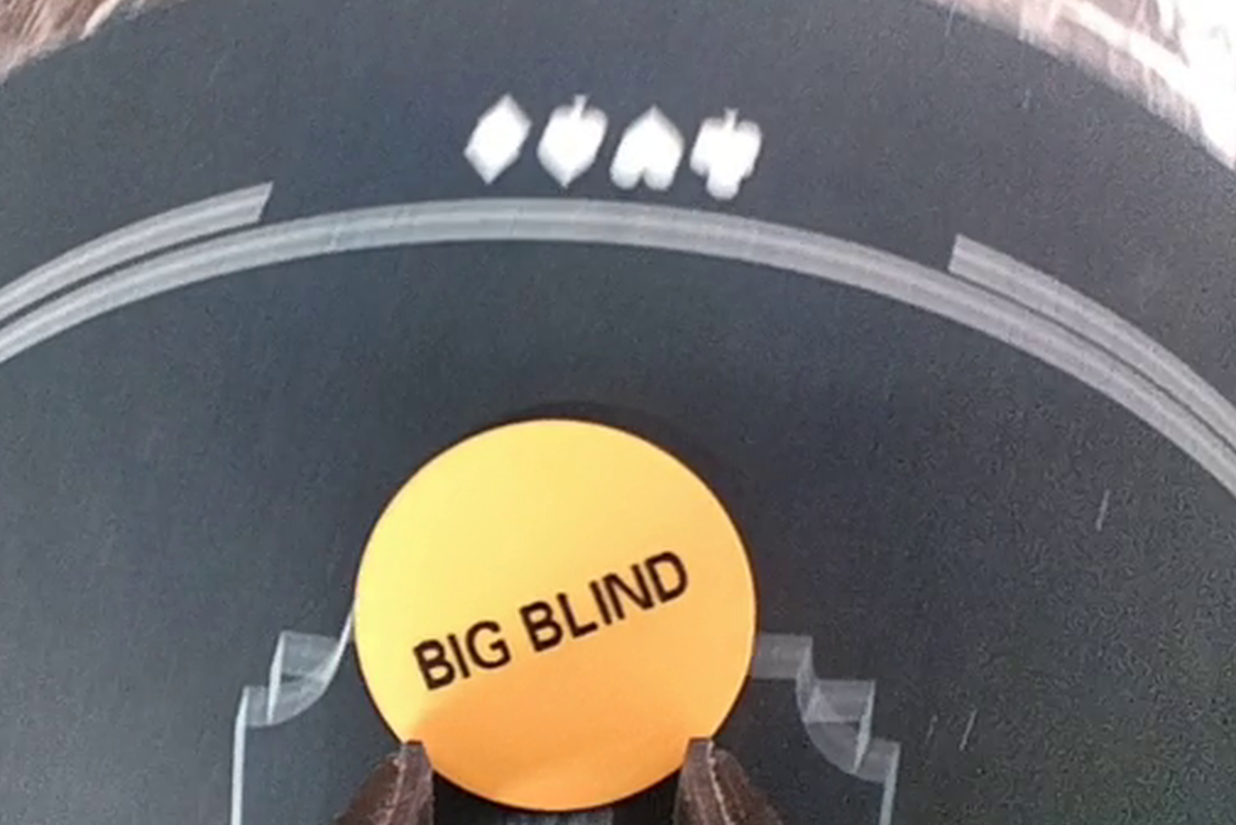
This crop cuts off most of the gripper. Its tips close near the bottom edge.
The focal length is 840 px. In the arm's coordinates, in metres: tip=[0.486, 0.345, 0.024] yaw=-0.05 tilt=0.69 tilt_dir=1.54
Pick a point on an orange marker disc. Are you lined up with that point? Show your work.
Orange marker disc: at (556, 620)
Going straight down, the gripper lands at: (556, 789)
Gap right in the picture ~ 0.001 m
Gap up in the picture ~ 0.022 m
Picture right, in the arm's axes = (cos(yaw), sin(yaw)) = (cos(-0.05), sin(-0.05)) = (0.999, -0.050)
Picture up, in the arm's axes = (-sin(yaw), cos(yaw)) = (0.050, 0.999)
Move = gap right * picture right + gap up * picture up = 0.001 * (0.999, -0.050) + 0.022 * (0.050, 0.999) = (0.002, 0.022) m
Goal = tip + move = (0.486, 0.345) + (0.002, 0.022) = (0.488, 0.367) m
Distance to move = sqrt(0.002**2 + 0.022**2) = 0.022 m
Lined up (within 0.02 m)? 0.022 >= 0.02, so no
